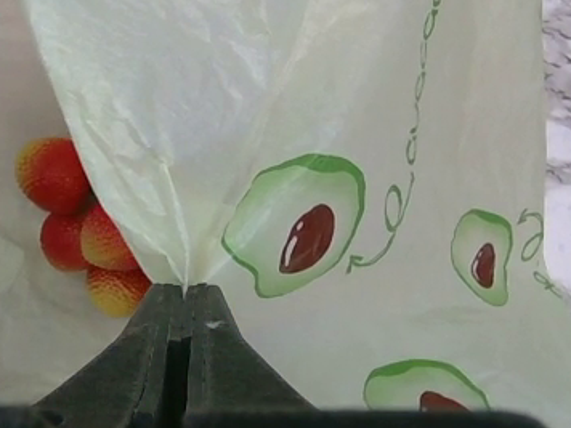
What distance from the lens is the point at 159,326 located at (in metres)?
0.111

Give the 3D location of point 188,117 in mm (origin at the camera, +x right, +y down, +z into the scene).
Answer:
(-23, -23, 147)

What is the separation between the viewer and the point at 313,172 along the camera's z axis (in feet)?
0.530

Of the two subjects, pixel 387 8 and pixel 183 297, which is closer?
pixel 183 297

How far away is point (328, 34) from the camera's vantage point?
166mm

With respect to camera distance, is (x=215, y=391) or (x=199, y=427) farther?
(x=215, y=391)

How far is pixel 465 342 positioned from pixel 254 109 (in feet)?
0.549

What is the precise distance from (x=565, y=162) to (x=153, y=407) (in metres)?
0.401

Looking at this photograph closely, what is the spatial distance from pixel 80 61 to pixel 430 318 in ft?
0.596

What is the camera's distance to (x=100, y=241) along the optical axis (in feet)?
0.947

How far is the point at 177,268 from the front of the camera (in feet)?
0.455

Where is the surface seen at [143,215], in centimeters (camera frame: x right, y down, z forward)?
(-3.1, 0.0, 13.7)

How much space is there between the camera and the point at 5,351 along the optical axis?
322 mm

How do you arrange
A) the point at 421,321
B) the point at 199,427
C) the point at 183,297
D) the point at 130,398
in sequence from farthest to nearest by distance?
the point at 421,321 → the point at 183,297 → the point at 130,398 → the point at 199,427

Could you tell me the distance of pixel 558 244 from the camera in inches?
16.57

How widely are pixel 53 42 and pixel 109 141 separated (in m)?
0.025

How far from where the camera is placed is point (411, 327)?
256 millimetres

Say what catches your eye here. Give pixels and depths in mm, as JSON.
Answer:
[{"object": "bag", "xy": [339, 71], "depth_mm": 166}]
